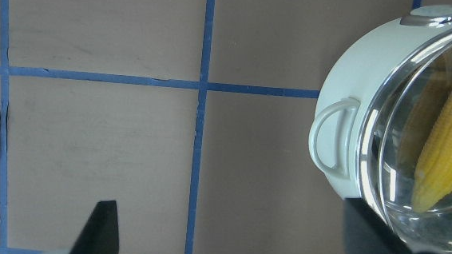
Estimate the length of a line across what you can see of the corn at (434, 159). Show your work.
Actual size ≈ 10.1 cm
Endpoints: (430, 207), (440, 111)
Apparent size = √((440 - 430)² + (207 - 111)²) = 97 px
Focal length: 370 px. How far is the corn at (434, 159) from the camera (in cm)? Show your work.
Depth = focal length · actual size / apparent size = 370 · 10.1 / 97 = 38.5 cm
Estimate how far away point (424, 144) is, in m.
0.405
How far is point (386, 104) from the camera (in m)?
0.312
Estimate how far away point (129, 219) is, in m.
0.471
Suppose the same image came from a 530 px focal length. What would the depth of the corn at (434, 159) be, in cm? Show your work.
Depth = focal length · actual size / apparent size = 530 · 10.1 / 97 = 55.2 cm
